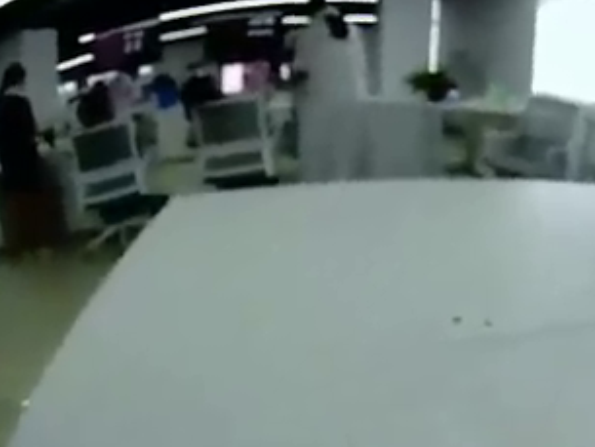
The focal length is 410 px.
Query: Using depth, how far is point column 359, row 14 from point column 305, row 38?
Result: I'd say 3.68 metres.
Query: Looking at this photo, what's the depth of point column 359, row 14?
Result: It's 5.34 metres away.
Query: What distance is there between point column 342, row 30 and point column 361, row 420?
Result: About 2.32 metres.
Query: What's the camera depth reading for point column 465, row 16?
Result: About 5.20 metres from the camera.
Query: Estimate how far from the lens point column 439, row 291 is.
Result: I'd estimate 0.47 metres.
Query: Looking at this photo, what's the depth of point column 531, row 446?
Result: Maybe 0.25 metres.
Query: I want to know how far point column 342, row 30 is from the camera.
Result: Close to 2.23 metres.
